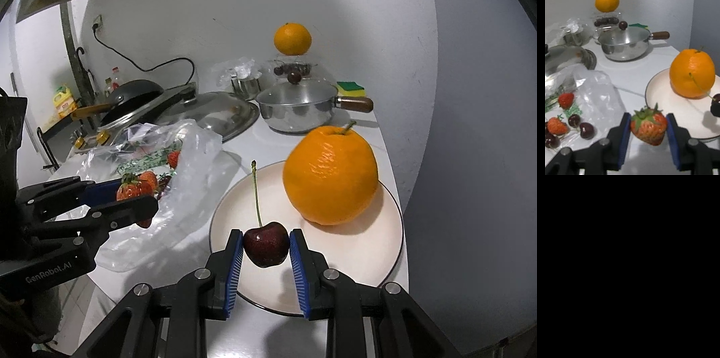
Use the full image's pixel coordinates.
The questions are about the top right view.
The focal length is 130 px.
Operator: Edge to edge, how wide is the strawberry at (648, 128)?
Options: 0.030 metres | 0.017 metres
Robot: 0.030 metres
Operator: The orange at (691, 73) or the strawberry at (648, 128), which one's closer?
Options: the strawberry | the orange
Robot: the strawberry
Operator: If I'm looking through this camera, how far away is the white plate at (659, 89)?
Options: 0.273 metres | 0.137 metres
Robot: 0.273 metres
